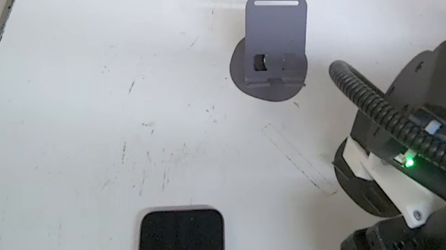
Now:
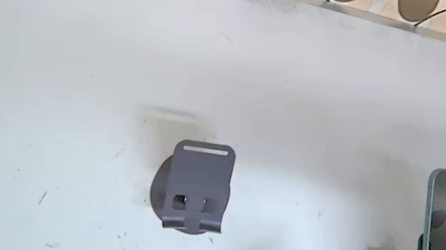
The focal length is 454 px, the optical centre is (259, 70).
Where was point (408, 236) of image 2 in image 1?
out of view
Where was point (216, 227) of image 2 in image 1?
[300, 84]
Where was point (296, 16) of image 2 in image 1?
out of view
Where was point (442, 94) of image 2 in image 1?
out of view
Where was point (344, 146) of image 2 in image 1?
[417, 7]
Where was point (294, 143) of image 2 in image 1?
[365, 11]
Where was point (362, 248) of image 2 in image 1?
out of view
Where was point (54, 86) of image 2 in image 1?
out of view
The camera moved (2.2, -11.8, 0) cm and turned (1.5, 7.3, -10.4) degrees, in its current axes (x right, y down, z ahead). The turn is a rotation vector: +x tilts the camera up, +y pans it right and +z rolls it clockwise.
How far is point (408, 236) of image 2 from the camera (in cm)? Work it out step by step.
Match in image 1: out of view, so can't triangulate
Depth ≈ 53.7 cm
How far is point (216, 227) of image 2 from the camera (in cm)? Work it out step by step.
Match in image 1: (300, 84)
Lens distortion: small, but non-square pixels can throw off triangulation
Depth ≈ 44.4 cm
